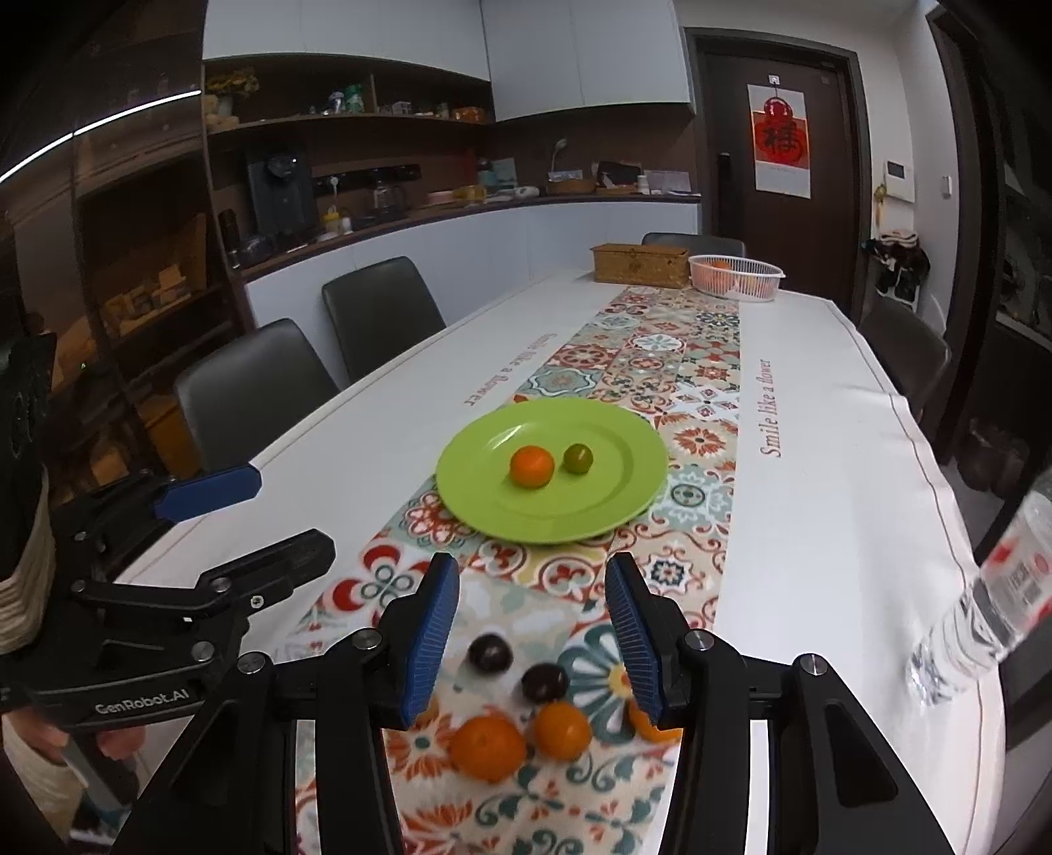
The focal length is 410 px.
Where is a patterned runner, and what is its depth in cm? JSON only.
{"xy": [659, 354], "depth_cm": 59.8}
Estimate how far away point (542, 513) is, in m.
0.34
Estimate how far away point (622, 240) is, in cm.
177.7
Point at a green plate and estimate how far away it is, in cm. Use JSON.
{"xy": [571, 506], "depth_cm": 34.5}
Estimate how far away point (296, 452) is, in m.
0.49
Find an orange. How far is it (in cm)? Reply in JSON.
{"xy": [487, 749], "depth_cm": 16.5}
